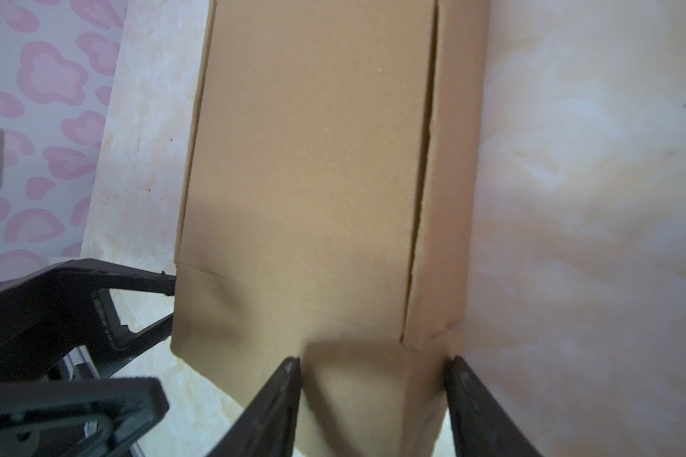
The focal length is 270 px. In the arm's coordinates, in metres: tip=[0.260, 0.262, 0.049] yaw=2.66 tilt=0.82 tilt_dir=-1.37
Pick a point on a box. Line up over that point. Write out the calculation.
Box: pixel (325, 242)
Where the gripper would land: (367, 372)
Gap right in the image ≈ -0.010 m
Gap up in the image ≈ 0.042 m
Image right, in the arm's axes = (cos(yaw), sin(yaw)) = (cos(2.66), sin(2.66)) = (-0.886, 0.463)
Image up, in the arm's axes = (-sin(yaw), cos(yaw)) = (-0.463, -0.886)
Move = gap right × image right + gap up × image up = -0.010 × (-0.886, 0.463) + 0.042 × (-0.463, -0.886) = (-0.011, -0.042) m
Goal = tip + move = (0.260, 0.262) + (-0.011, -0.042) = (0.249, 0.220) m
Length of the move = √((-0.011)² + (-0.042)²) = 0.043 m
Lined up before moving (within 0.02 m)? 0.043 ≥ 0.02, so no
